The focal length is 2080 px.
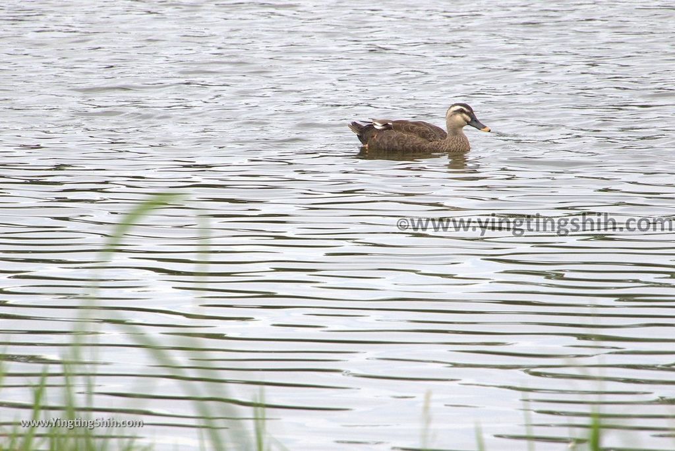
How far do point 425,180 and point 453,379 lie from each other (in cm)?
1171

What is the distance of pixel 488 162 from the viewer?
79.1 ft

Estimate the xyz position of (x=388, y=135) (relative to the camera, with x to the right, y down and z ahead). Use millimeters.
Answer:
(635, -1118, 25844)

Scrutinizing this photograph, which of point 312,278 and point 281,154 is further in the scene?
point 281,154

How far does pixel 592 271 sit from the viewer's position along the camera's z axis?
1379 cm

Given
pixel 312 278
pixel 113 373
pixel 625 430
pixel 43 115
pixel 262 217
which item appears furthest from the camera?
pixel 43 115

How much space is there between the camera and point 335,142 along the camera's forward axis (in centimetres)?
2723

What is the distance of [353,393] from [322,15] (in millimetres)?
40839

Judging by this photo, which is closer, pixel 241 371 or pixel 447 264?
pixel 241 371

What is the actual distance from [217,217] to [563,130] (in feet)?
34.1

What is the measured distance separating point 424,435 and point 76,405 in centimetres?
262

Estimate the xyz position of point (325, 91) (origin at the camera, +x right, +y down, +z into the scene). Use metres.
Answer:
(-0.19, -2.19, 34.06)

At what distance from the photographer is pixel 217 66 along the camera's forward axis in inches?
1526

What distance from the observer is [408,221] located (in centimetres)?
1719

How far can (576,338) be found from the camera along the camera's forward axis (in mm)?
11094

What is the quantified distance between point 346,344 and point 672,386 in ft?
6.90

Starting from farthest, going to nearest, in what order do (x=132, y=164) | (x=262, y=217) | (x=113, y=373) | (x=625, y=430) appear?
1. (x=132, y=164)
2. (x=262, y=217)
3. (x=113, y=373)
4. (x=625, y=430)

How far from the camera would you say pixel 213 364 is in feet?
34.4

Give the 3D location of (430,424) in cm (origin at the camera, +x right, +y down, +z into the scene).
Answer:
(40, 87, 907)

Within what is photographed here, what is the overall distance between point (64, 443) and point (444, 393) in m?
3.67

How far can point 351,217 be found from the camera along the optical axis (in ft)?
57.5

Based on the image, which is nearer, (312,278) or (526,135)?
(312,278)

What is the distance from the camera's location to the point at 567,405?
9312 millimetres
